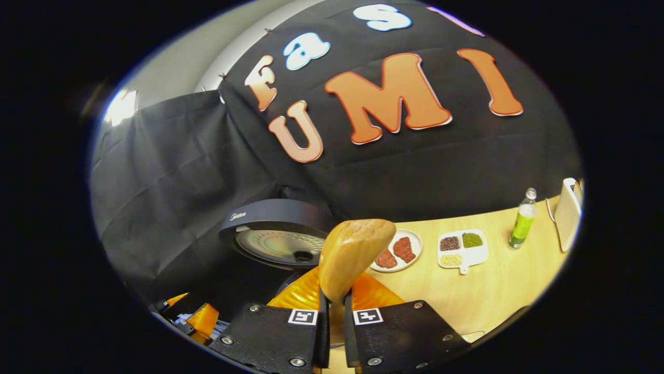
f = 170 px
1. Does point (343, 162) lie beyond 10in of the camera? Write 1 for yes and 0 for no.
1
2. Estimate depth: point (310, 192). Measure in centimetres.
Around 90cm
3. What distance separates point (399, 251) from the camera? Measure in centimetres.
Around 49cm
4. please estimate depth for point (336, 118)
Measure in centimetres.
Around 57cm
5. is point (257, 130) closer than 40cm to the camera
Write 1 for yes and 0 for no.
0
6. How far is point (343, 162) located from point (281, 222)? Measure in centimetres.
Around 53cm
